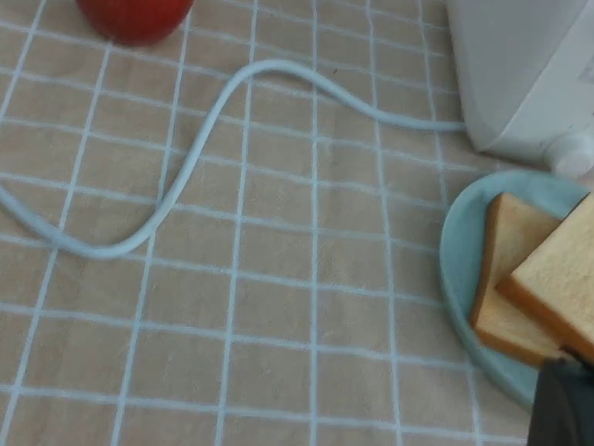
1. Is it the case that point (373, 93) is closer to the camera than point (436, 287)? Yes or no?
No
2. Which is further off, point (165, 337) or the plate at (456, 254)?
Depth comparison of point (165, 337) and the plate at (456, 254): the farther is the plate at (456, 254).
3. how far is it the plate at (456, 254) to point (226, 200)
The segment joining the plate at (456, 254) and point (226, 200) has a length of 5.8 in.
